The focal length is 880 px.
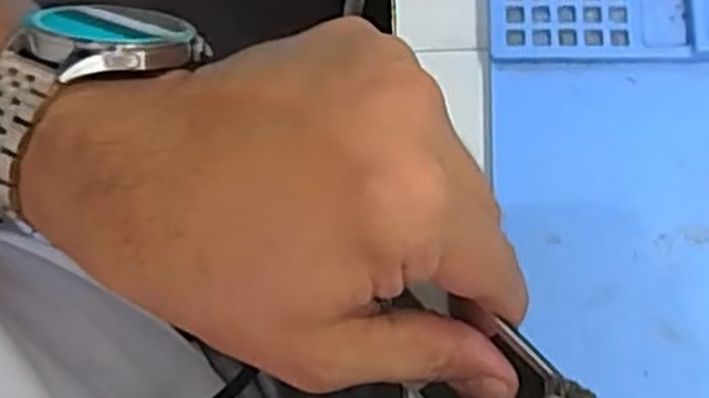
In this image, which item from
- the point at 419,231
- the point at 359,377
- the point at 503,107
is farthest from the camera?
the point at 503,107

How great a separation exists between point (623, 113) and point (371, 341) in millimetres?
163

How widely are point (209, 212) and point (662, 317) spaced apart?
0.619 ft

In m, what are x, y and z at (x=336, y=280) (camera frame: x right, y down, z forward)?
(-0.004, 0.020, 0.211)

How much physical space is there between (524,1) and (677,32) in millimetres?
63

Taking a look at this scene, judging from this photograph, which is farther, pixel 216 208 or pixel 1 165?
pixel 1 165

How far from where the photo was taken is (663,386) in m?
0.31

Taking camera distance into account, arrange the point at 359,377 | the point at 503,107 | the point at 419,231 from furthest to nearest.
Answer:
1. the point at 503,107
2. the point at 359,377
3. the point at 419,231

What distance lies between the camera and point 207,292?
218mm

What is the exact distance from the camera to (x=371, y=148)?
0.20m

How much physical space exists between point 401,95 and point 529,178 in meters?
0.14

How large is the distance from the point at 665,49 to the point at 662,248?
81 millimetres

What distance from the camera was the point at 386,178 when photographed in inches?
7.91

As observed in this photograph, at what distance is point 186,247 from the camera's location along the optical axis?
8.47 inches

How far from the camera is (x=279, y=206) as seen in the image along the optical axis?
20.7 centimetres

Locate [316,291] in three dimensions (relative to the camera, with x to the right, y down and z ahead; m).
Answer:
(-0.009, 0.022, 0.212)

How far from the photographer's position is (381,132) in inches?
8.09

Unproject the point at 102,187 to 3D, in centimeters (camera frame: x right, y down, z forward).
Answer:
(-6.1, -0.2, 22.2)

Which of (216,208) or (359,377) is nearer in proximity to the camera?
(216,208)

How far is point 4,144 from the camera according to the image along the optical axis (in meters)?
0.24

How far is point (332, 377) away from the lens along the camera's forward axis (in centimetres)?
23.7

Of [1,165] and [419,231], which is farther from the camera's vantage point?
[1,165]

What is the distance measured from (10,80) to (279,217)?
0.09m
